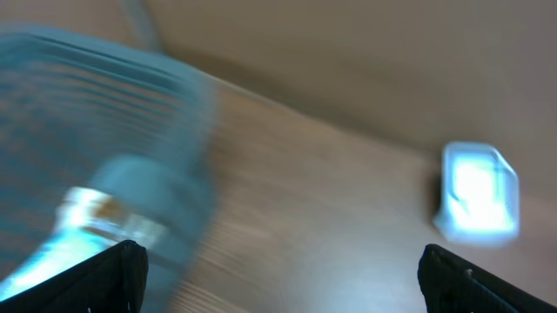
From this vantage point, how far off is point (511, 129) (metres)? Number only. 0.426
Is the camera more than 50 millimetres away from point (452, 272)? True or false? True
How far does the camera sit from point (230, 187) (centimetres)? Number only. 52.7
